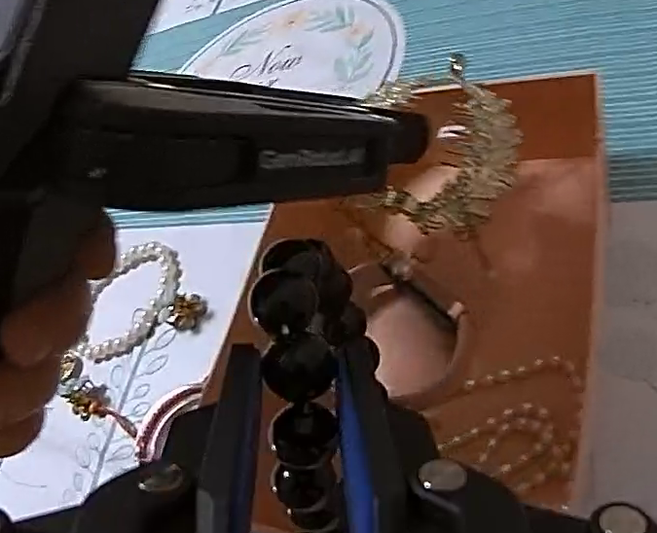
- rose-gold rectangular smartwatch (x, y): No rose-gold rectangular smartwatch in view.
